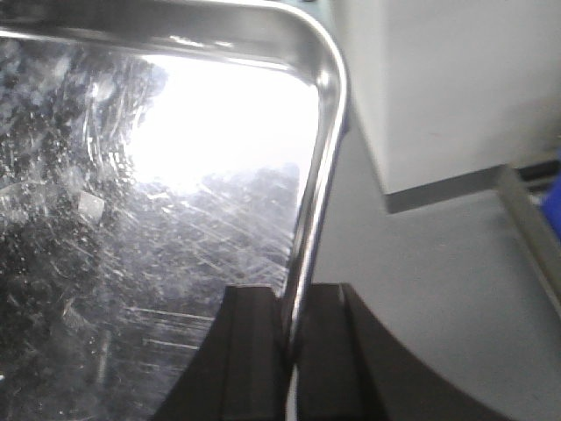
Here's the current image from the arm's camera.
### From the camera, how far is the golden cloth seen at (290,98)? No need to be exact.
Golden cloth not visible

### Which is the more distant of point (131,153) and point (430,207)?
Point (430,207)

